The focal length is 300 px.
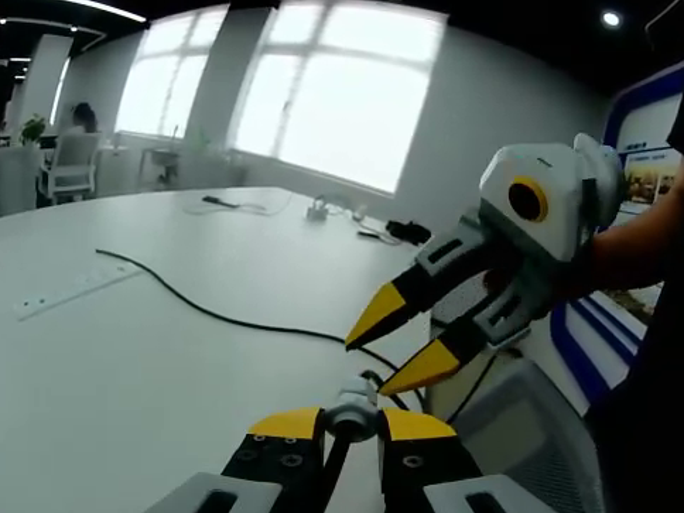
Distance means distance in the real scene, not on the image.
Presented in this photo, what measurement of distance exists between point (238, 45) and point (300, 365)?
3.51 metres

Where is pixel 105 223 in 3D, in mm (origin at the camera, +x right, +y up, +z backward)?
(-680, 105, -660)

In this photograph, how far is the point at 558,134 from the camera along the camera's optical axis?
1784 mm

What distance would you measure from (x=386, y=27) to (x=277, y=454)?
3014 mm

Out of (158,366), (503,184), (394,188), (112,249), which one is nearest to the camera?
(503,184)

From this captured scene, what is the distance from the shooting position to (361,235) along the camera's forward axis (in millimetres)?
1385

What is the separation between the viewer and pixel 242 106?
2.77 m

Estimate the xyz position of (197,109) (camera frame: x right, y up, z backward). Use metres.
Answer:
(-1.688, 1.735, -2.902)

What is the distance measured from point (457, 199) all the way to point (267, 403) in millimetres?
2230

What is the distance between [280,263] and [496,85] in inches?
90.26

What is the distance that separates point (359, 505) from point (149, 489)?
0.20 metres

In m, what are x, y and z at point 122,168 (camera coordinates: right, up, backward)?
(-2.620, 1.087, -2.760)

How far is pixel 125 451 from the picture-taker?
7.34 inches

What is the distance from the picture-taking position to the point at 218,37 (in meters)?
2.65

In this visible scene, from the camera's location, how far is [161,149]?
292.8cm

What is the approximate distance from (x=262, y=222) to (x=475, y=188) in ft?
5.73

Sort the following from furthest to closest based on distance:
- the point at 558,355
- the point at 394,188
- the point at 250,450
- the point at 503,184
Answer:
the point at 394,188 → the point at 558,355 → the point at 503,184 → the point at 250,450

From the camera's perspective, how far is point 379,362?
1.571ft

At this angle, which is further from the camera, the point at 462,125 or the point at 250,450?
the point at 462,125

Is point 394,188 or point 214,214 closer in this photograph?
point 214,214

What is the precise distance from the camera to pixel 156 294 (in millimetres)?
462

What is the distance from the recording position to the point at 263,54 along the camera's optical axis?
8.504 ft

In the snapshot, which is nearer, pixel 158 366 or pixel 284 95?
pixel 158 366
